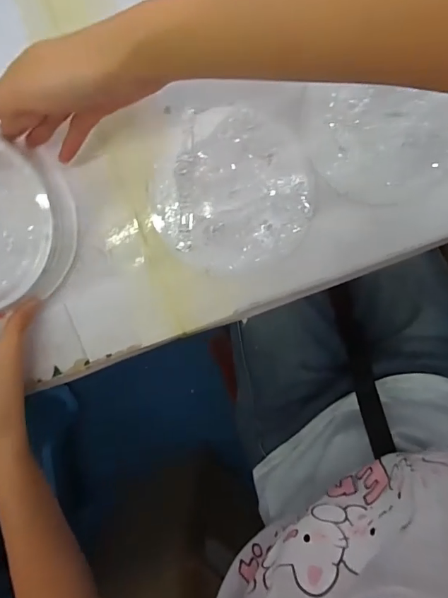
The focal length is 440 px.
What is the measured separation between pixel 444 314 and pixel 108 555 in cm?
83.5

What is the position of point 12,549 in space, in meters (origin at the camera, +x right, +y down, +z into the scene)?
(-0.182, 0.216, 0.380)

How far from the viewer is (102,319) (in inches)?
15.00

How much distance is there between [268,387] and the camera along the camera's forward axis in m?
0.56

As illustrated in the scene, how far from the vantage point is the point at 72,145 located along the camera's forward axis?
0.33 meters

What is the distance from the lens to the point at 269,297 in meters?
0.37

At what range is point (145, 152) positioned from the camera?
0.35m

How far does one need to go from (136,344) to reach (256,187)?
16.6 cm

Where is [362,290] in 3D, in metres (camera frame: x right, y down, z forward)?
(0.195, -0.011, 0.624)

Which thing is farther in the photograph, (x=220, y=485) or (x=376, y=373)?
(x=220, y=485)

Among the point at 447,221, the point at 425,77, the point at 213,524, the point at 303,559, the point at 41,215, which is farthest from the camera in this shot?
the point at 213,524

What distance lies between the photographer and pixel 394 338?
22.56 inches

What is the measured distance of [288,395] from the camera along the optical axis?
55.6 cm

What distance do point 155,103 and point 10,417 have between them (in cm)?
27.1

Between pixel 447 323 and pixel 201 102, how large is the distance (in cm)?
41.6

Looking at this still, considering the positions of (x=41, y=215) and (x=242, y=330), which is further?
(x=242, y=330)

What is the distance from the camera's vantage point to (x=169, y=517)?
937mm

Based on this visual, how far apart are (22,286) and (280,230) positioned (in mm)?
208

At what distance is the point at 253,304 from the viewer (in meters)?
0.37

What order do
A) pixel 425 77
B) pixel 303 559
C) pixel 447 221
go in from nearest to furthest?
1. pixel 425 77
2. pixel 303 559
3. pixel 447 221

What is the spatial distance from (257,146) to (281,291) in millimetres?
117

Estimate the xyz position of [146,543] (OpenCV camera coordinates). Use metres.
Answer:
(-0.162, 0.512, 0.925)

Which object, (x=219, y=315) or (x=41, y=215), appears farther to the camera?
(x=219, y=315)
